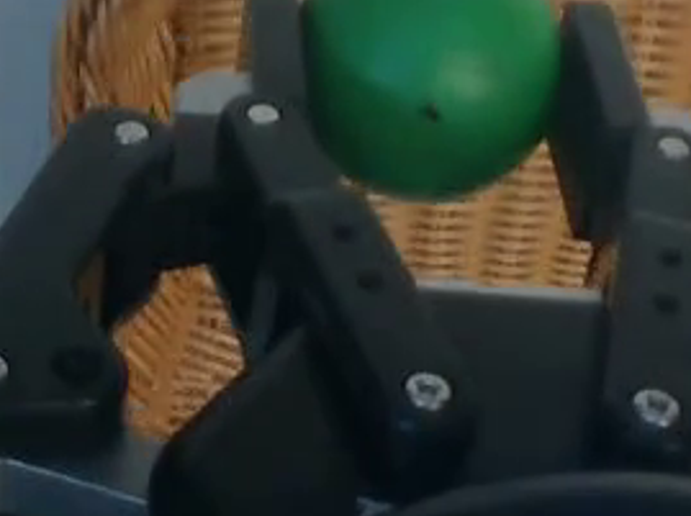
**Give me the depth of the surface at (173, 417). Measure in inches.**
~19.7 in

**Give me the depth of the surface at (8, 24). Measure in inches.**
~18.1 in

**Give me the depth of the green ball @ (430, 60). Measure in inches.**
~8.1 in

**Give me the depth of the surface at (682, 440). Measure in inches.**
~5.4 in

